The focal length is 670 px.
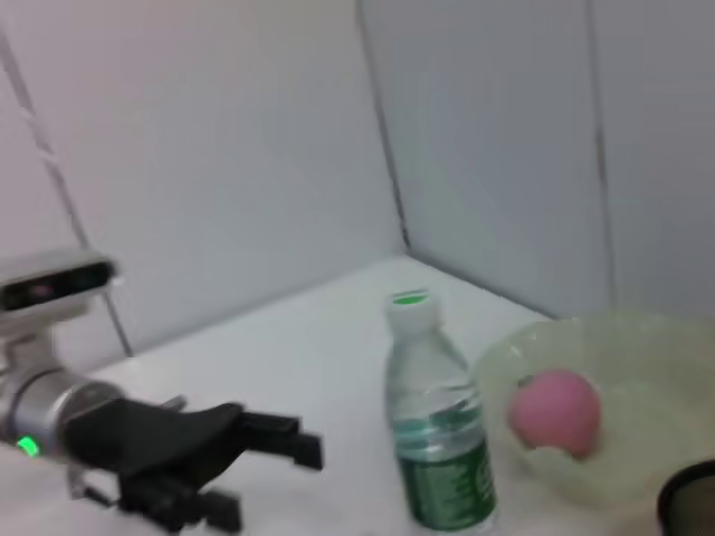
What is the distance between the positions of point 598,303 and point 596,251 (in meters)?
0.054

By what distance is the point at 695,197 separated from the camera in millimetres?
500

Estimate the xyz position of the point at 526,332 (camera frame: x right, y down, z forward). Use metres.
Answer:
(0.139, 0.054, 0.583)

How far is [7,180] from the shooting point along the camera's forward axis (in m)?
0.726

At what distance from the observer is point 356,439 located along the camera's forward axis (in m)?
0.578

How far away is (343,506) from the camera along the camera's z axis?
50.5 cm

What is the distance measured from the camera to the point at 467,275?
0.845m

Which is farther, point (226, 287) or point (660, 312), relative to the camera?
point (226, 287)

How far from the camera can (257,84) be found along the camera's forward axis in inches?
32.08

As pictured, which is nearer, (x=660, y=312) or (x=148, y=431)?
(x=148, y=431)

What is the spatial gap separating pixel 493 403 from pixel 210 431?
0.739ft

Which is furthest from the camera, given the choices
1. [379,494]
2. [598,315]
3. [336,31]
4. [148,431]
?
[336,31]

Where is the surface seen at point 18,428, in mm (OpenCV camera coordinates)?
(-215, 98, 424)

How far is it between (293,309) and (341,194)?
17.0 cm

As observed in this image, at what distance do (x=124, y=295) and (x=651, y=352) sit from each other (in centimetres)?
58.5

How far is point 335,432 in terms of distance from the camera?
593 millimetres

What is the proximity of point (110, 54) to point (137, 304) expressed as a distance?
28.9cm

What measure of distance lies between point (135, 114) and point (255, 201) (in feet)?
0.567

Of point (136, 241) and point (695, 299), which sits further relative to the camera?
point (136, 241)

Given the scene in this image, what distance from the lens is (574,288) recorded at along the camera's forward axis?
2.178 feet

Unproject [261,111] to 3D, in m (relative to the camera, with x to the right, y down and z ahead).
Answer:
(-0.126, -0.194, 0.827)

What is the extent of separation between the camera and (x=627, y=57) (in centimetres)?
50.7

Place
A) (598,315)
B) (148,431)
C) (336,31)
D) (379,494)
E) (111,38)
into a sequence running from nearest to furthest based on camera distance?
(148,431), (379,494), (598,315), (111,38), (336,31)
